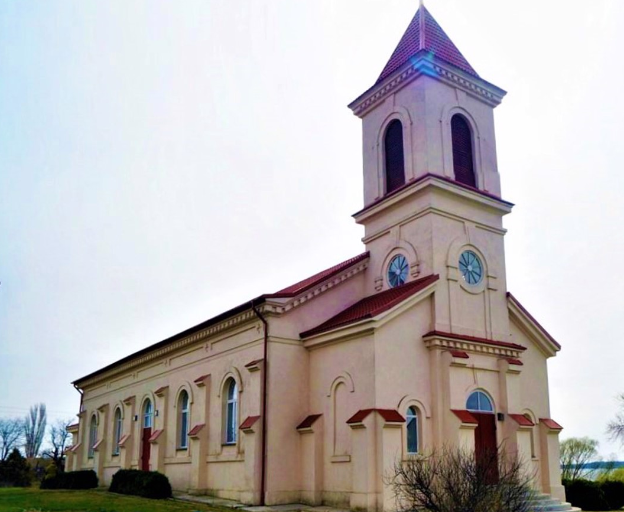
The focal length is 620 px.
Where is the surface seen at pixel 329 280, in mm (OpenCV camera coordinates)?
(651, 898, 23047)

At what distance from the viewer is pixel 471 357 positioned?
20.7 meters

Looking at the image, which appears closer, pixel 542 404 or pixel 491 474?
pixel 491 474

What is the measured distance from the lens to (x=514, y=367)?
844 inches

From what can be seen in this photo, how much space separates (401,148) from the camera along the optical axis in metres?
24.2

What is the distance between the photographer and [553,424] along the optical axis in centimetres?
2251

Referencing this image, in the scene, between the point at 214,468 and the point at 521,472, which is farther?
the point at 214,468

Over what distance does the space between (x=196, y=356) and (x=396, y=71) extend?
574 inches

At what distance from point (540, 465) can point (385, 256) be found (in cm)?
923

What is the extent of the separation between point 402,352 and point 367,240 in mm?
6284

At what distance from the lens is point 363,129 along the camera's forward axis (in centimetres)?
2606

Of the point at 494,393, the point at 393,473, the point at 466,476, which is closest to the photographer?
the point at 466,476

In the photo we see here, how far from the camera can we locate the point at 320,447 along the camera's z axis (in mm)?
20314

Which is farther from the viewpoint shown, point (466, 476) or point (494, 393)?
point (494, 393)

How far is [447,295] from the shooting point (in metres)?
21.0

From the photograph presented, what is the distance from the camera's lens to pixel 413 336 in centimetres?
1987

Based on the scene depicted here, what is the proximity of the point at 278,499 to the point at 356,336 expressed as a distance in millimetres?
5926

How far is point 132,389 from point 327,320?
1637 centimetres

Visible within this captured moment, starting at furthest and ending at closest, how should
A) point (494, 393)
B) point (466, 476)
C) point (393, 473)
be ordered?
point (494, 393), point (393, 473), point (466, 476)

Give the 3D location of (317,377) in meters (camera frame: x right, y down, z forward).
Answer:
(0.18, 4.21, 21.49)

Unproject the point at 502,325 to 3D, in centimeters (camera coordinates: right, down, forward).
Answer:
(690, 250, 2240)

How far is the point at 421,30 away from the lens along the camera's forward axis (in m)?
25.5

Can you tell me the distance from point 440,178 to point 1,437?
1574cm
